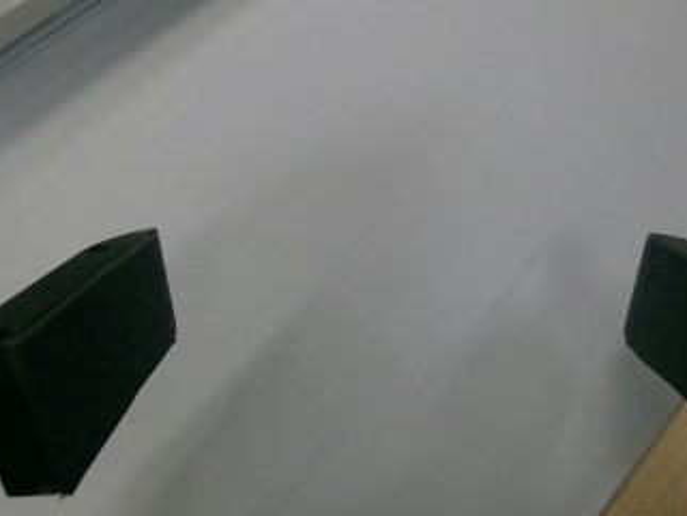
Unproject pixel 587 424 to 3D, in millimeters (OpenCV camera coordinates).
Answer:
(55, 38, 103)

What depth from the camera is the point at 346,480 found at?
0.106 m

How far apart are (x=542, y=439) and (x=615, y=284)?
1.73 inches

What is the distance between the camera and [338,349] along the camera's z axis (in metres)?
0.120

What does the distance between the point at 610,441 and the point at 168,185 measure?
14.2cm

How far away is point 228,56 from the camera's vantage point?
0.574 feet

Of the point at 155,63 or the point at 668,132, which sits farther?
the point at 155,63

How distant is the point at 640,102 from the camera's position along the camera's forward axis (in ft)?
0.454

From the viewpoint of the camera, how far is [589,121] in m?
0.138

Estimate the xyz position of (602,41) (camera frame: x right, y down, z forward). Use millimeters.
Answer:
(87, -72, 151)

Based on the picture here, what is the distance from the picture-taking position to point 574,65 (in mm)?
148

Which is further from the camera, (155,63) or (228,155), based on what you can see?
(155,63)

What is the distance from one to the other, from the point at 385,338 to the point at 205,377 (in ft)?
0.156

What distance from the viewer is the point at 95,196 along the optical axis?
15.5 cm

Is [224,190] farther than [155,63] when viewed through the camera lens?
No

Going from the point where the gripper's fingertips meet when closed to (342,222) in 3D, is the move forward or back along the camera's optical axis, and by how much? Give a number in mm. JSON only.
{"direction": "forward", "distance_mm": 25}

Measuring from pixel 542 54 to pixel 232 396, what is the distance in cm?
14.4

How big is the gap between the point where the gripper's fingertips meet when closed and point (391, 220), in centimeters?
2.7

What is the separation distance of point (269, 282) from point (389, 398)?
4.6 cm

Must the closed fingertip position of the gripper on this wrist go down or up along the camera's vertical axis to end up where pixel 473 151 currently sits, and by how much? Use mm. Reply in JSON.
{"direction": "up", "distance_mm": 34}

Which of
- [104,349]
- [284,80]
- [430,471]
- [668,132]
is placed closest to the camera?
[104,349]

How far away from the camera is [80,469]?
6.6cm

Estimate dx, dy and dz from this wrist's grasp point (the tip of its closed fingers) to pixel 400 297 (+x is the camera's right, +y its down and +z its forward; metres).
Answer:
(0.000, 0.008, 0.012)

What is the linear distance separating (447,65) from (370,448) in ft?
0.405

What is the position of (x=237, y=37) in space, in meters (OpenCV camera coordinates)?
(-0.040, -0.084, 0.179)

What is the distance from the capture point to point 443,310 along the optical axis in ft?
0.393

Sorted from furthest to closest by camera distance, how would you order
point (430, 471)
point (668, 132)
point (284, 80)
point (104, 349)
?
point (284, 80) → point (668, 132) → point (430, 471) → point (104, 349)
